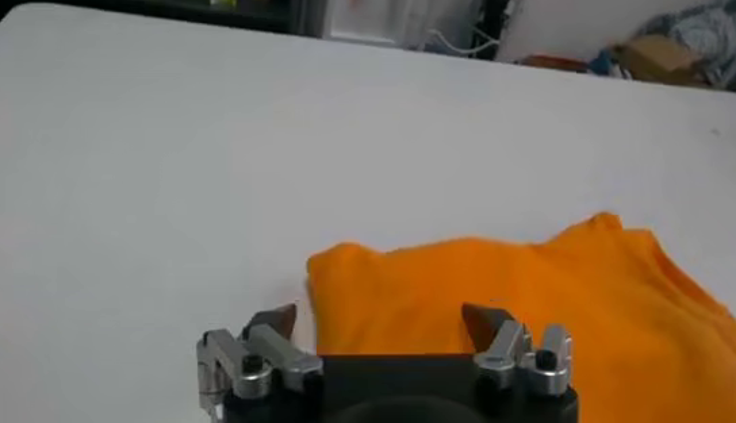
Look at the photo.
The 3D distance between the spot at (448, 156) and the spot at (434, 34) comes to 1741 mm.
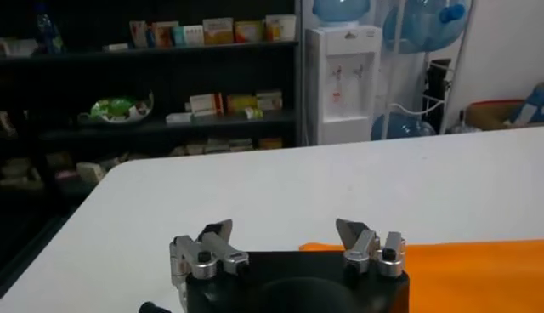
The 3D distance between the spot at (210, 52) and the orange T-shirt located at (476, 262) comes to 1562 mm.
